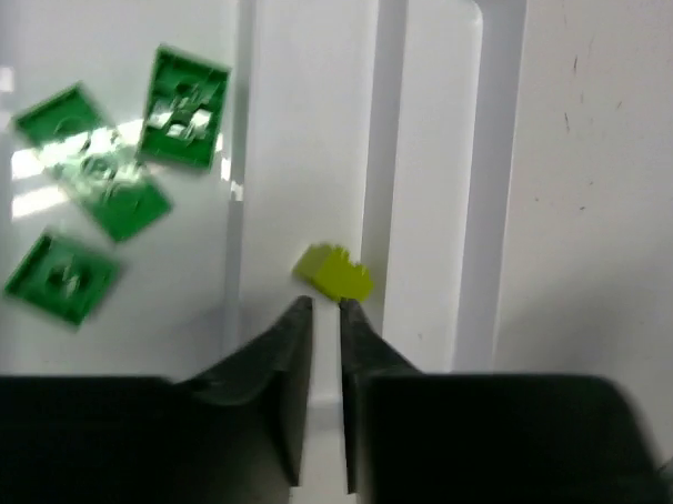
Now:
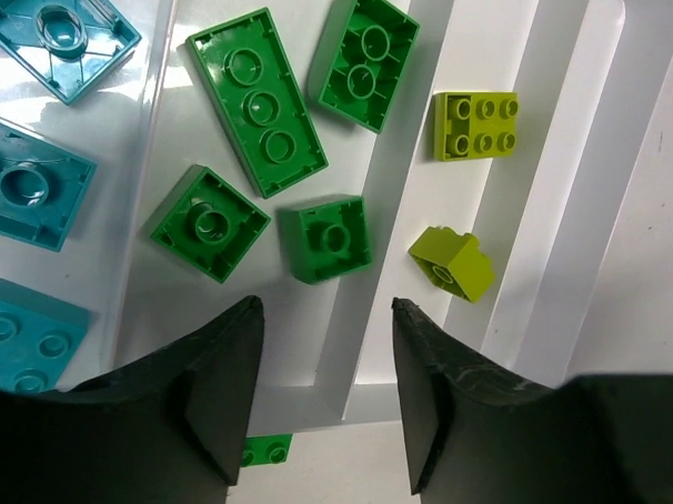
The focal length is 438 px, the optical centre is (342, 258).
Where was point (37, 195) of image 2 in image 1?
out of view
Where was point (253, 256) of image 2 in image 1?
[126, 299]
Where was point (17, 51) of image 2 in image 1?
out of view
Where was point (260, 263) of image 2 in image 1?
[134, 304]
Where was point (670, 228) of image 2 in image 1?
[606, 204]
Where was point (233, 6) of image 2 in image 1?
[58, 88]
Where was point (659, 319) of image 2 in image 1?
[623, 298]
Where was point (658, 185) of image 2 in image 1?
[577, 165]
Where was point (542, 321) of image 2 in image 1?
[465, 319]
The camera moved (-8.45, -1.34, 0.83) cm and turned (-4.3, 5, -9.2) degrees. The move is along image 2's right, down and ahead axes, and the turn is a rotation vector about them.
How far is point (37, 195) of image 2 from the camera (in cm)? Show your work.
Same point in image 1: out of view, so can't triangulate
Depth ~ 13.6 cm
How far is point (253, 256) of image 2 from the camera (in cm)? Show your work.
Same point in image 1: (126, 299)
Lens distortion: small
With the camera's turn undone = (126, 299) rotated by (4.3, -5, 9.2) degrees = (75, 227)
Parallax in x = 75 - 253 = -178 px
Pixels from centre = 75 - 342 = -267 px
Depth = (focal length * move right - pixels from centre * move ahead) / parallax = (438 * (-8.45) - (-267) * 0.83) / (-178) = (-3701.1 - (-221.61)) / (-178) = -3479.49 / (-178) = 19.5 cm
